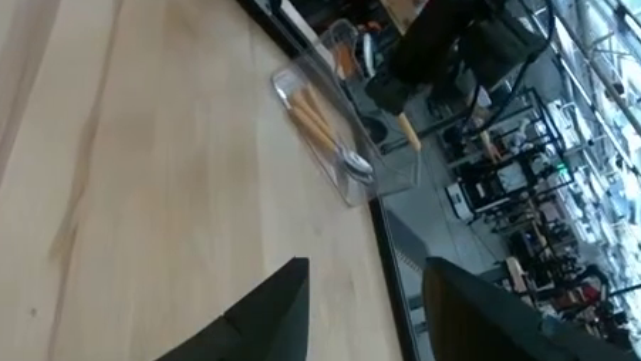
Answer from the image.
- Please estimate how far the surface at (539, 162) lies from the surface at (566, 201). In m, please. Number only.
= 0.49
- Give me the depth of the surface at (137, 97). In m, please. Number only.
= 0.38
- Say which is nearer to the lens: the surface at (563, 195) or the surface at (58, 58).
= surface at (58, 58)
- So how far away from us is the surface at (620, 17) in this picture? In m, please. Number only.
= 4.64
- Could you estimate how far the surface at (539, 162) is from the camera? In m, please. Number only.
= 4.96
- Give the depth of the surface at (566, 201) relative to the camera. In m, please. Number only.
= 4.84
